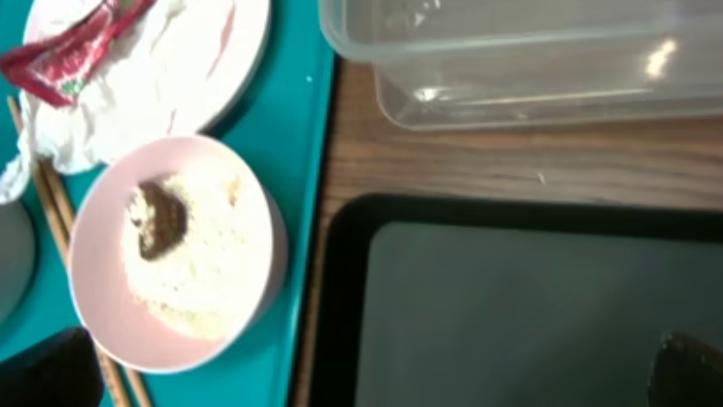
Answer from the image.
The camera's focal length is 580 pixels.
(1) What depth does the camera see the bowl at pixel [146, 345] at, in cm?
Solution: 30 centimetres
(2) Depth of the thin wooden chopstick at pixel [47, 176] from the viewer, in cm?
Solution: 38 centimetres
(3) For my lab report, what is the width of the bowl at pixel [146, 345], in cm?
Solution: 11 centimetres
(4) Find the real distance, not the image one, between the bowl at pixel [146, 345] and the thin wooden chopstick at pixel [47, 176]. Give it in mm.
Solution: 150 millimetres
